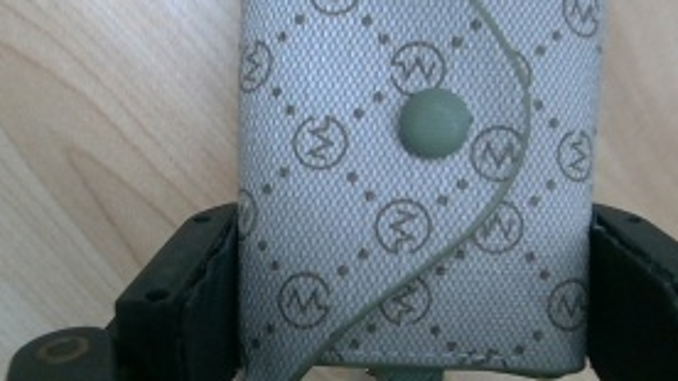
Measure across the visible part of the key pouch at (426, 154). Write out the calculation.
Physical size ≈ 5.4 cm
Opposite edges: (241, 154), (590, 154)
Size in the image = 590 − 241 = 349 px
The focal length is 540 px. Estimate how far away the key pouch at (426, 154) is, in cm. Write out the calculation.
Depth = focal length × physical size ÷ size in the image = 540 × 5.4 ÷ 349 = 8.4 cm
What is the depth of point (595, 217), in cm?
8.9
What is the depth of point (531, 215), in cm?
8.2
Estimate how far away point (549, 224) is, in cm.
8.2
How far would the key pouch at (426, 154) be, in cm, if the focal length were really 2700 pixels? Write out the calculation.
Depth = focal length × physical size ÷ size in the image = 2700 × 5.4 ÷ 349 = 41.8 cm
